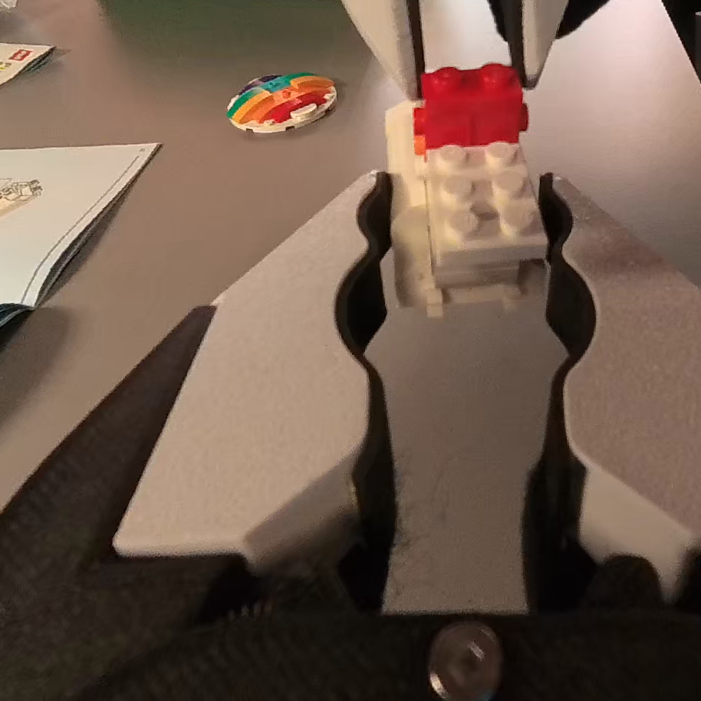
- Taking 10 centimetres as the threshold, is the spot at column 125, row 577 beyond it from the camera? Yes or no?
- No.
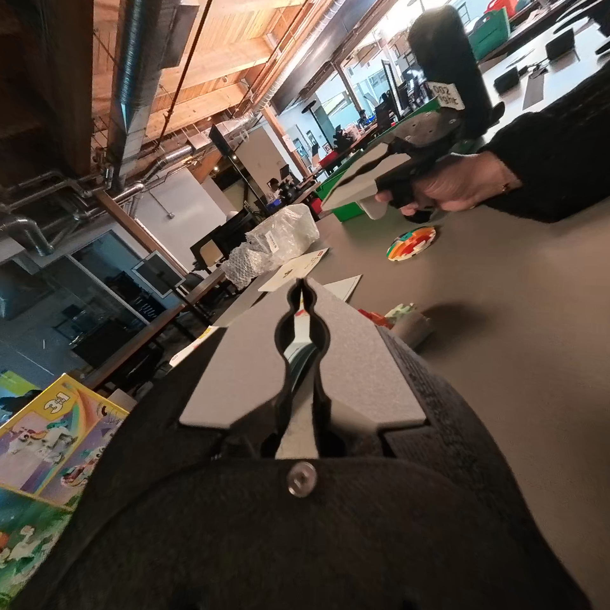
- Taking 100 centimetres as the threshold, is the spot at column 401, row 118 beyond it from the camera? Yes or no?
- Yes.
